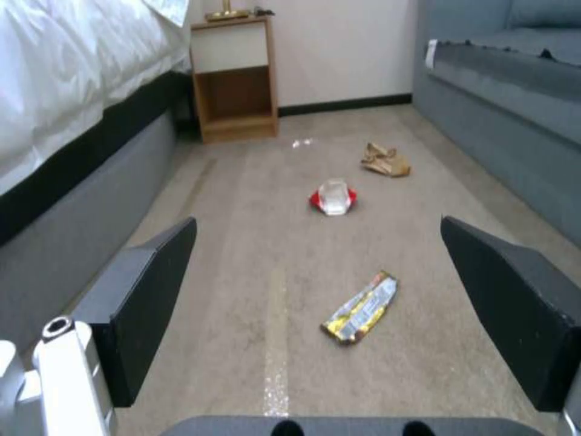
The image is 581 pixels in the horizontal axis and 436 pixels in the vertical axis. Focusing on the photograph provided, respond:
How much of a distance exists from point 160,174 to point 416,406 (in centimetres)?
110.7

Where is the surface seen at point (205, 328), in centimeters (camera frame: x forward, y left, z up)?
(63.7, 18.8, -17.4)

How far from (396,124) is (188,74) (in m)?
1.099

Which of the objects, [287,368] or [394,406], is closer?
[394,406]

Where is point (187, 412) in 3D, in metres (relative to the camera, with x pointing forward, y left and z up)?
(0.502, 0.179, -0.246)

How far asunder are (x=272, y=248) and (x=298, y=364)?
1.067ft

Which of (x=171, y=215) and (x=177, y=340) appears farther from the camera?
(x=171, y=215)

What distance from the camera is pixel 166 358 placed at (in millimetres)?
589

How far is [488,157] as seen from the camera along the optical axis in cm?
103.6

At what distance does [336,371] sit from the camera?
21.11 inches

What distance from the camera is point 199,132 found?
1.780 metres

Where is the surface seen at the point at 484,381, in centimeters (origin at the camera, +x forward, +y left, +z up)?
(49.6, -32.4, -20.4)

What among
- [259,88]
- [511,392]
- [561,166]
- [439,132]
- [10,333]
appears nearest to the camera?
[511,392]

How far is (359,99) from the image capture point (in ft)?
6.045

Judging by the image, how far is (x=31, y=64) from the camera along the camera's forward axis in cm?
57.5

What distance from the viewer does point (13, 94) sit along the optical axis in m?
0.514

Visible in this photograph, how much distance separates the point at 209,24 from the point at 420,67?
111.4 centimetres

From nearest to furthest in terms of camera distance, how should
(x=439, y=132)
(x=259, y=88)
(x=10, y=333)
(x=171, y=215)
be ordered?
(x=10, y=333)
(x=171, y=215)
(x=439, y=132)
(x=259, y=88)

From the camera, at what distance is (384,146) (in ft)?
4.408

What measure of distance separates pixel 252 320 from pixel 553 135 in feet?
2.687

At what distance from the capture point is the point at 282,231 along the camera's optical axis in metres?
0.898

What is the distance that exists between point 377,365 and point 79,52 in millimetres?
861

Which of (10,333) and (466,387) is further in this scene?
(10,333)
